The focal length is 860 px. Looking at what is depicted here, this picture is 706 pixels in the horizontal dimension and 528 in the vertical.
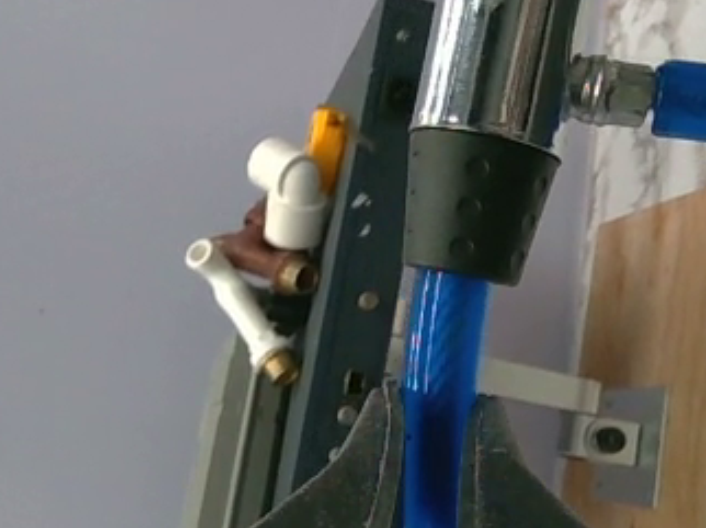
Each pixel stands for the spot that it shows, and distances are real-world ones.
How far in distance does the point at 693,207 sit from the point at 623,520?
273 mm

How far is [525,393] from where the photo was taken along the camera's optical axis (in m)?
0.676

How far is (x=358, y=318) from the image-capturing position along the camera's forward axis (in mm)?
514

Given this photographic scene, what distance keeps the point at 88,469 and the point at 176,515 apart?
8.0cm

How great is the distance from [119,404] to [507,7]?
674mm

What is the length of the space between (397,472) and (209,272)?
1.579 feet

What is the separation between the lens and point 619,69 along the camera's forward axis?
13.1 centimetres

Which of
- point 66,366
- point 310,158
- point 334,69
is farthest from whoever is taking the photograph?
point 334,69

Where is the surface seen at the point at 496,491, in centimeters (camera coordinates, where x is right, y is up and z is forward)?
(1.7, -2.6, 9.7)

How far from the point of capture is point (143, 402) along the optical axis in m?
0.753

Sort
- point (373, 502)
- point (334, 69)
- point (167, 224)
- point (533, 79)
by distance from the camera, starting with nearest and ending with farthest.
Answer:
point (373, 502) → point (533, 79) → point (167, 224) → point (334, 69)

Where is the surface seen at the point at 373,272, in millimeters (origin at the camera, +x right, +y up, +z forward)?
(14, -6, 521)

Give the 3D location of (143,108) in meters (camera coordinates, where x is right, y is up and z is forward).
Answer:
(-0.183, 0.138, 0.811)

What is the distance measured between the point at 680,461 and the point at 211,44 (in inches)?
22.24

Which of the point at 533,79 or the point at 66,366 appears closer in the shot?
the point at 533,79

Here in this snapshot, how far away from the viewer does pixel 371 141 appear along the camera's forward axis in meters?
0.534

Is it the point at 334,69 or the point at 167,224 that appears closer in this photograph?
the point at 167,224

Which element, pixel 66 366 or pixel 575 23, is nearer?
pixel 575 23

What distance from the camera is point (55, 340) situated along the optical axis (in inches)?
29.40

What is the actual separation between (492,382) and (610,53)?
1.518 ft

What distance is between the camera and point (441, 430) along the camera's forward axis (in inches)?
5.26

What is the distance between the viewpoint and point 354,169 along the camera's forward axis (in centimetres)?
53.0

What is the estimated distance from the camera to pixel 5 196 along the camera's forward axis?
763 millimetres
